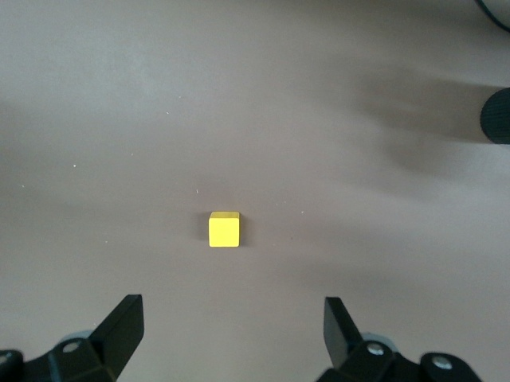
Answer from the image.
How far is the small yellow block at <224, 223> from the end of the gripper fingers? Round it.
14 inches
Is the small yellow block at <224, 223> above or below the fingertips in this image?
above
